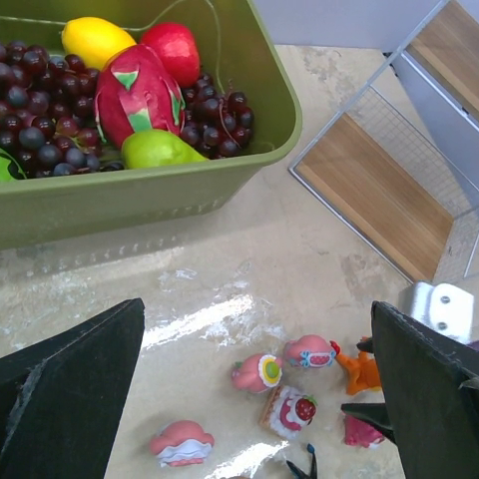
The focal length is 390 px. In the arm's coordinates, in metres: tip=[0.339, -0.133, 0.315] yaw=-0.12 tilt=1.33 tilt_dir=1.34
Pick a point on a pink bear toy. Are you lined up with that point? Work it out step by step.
Pink bear toy: pixel (255, 374)
Where the gripper would land if lowered vertically: (137, 387)
Offset right in the image ~ 0.107 m
Offset up in the image ~ 0.013 m
Image right, in the arm's axes = (cos(yaw), sin(yaw)) = (cos(-0.12), sin(-0.12)) = (0.993, -0.120)
Image up, in the arm's axes = (-sin(yaw), cos(yaw)) = (0.120, 0.993)
Move = offset right * image right + offset up * image up = 0.107 * (0.993, -0.120) + 0.013 * (0.120, 0.993) = (0.108, 0.000) m
Goal = tip + move = (0.339, -0.133) + (0.108, 0.000) = (0.447, -0.133) m
Length of the move = sqrt(0.108**2 + 0.000**2) = 0.108 m
Lined up (within 0.02 m)? 0.108 >= 0.02, so no
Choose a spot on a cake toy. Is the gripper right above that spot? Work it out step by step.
Cake toy: pixel (183, 444)
Where the gripper would land if lowered vertically: (137, 387)
Offset right in the image ~ 0.038 m
Offset up in the image ~ -0.051 m
Image right, in the arm's axes = (cos(yaw), sin(yaw)) = (cos(-0.12), sin(-0.12)) = (0.993, -0.120)
Image up, in the arm's axes = (-sin(yaw), cos(yaw)) = (0.120, 0.993)
Move = offset right * image right + offset up * image up = 0.038 * (0.993, -0.120) + (-0.051) * (0.120, 0.993) = (0.032, -0.055) m
Goal = tip + move = (0.339, -0.133) + (0.032, -0.055) = (0.371, -0.188) m
Length of the move = sqrt(0.032**2 + (-0.055)**2) = 0.064 m
Lined up (within 0.02 m)? 0.064 >= 0.02, so no
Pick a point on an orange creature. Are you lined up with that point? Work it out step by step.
Orange creature: pixel (362, 369)
Where the gripper would land if lowered vertically: (137, 387)
Offset right in the image ~ 0.264 m
Offset up in the image ~ 0.032 m
Image right, in the arm's axes = (cos(yaw), sin(yaw)) = (cos(-0.12), sin(-0.12)) = (0.993, -0.120)
Image up, in the arm's axes = (-sin(yaw), cos(yaw)) = (0.120, 0.993)
Move = offset right * image right + offset up * image up = 0.264 * (0.993, -0.120) + 0.032 * (0.120, 0.993) = (0.266, 0.000) m
Goal = tip + move = (0.339, -0.133) + (0.266, 0.000) = (0.605, -0.133) m
Length of the move = sqrt(0.266**2 + 0.000**2) = 0.266 m
Lined up (within 0.02 m)? 0.266 >= 0.02, so no
